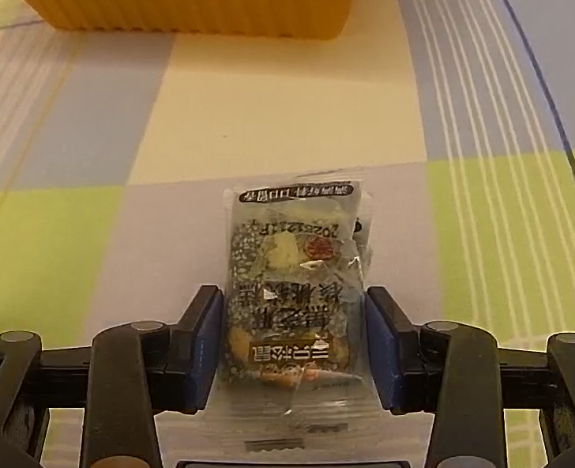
Q1. Tell me the distance from the camera to pixel column 97, row 179. Use centimeters. Round it.
A1. That's 29 centimeters.

Q2. From where this photo was taken, how far away is pixel column 522, row 318, in centimeters? Round it.
A2. I'd estimate 22 centimeters.

Q3. What's the depth to pixel column 544, row 32, in centimeters? Round it.
A3. Close to 33 centimeters.

Q4. What distance is pixel column 107, row 375 from the camera at, in centimeters? Round it.
A4. Somewhere near 8 centimeters.

